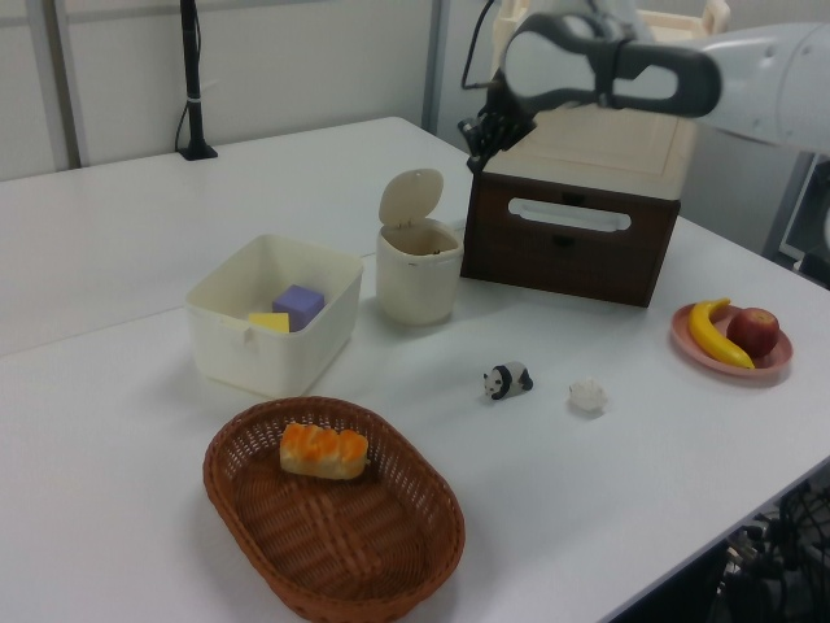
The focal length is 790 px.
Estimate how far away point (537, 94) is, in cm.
83.7
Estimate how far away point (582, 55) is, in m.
0.784
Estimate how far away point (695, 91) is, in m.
0.711
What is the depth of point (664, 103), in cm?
73.5
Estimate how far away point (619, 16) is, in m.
0.860
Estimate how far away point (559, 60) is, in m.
0.803
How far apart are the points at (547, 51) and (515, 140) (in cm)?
31.1
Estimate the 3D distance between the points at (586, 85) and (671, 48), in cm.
9.1
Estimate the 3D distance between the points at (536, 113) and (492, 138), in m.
0.073
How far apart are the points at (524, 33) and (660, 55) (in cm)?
16.1
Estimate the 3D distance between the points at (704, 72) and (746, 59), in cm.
3.5
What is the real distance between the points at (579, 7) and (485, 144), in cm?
25.1
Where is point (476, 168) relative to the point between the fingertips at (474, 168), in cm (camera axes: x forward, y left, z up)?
-1.8, -0.2, -0.3
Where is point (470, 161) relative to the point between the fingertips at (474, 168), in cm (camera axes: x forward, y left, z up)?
-1.7, 0.7, 0.6
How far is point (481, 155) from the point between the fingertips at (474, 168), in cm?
4.8
